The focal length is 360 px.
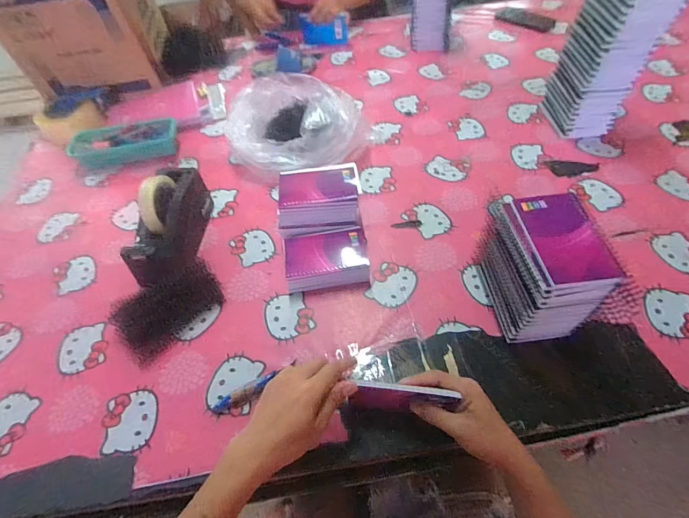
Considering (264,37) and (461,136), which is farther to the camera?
(264,37)

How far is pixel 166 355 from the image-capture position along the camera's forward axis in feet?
1.787

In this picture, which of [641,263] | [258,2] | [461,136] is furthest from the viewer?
[258,2]

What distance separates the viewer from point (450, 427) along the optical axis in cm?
40.8

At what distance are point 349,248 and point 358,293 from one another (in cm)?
7.4

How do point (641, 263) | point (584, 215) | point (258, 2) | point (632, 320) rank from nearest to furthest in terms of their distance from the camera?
point (584, 215), point (632, 320), point (641, 263), point (258, 2)

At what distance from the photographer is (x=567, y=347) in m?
0.505

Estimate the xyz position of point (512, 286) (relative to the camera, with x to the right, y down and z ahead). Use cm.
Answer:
(22.7, 3.7, 48.9)

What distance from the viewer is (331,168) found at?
0.634m

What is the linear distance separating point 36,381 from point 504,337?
69.6 cm

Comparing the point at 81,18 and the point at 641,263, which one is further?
the point at 81,18

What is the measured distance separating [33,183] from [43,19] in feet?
1.216

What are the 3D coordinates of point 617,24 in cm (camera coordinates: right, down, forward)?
(45.6, -39.0, 60.5)

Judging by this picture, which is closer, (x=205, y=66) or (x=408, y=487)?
(x=408, y=487)

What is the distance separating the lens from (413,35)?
3.413 feet

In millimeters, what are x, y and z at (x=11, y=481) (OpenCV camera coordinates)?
(-427, 284, 464)

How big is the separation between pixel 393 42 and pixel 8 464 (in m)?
1.239

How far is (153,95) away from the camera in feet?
3.092

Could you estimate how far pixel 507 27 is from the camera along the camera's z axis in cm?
109.0

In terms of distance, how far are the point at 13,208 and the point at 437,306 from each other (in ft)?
2.944

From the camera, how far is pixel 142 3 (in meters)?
0.947

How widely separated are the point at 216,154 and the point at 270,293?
1.371 ft

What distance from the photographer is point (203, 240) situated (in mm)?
670
